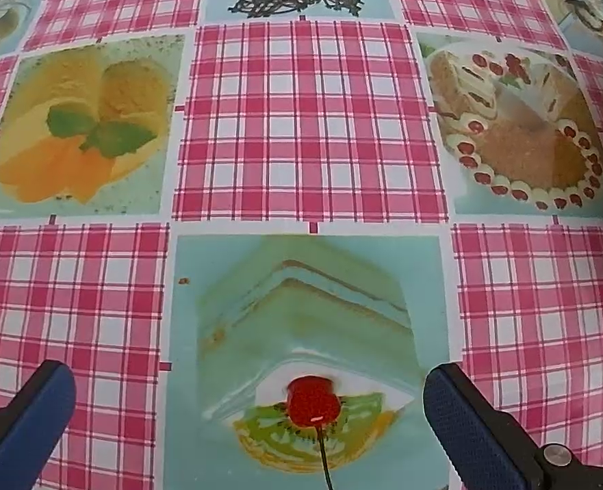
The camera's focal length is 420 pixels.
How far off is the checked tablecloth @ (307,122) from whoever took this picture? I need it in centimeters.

about 19.5 cm

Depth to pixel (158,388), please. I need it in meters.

about 0.152 m

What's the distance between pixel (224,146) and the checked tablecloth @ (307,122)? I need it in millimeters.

about 41 mm

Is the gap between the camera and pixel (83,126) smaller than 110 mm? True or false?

false

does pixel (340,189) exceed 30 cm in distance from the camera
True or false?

false

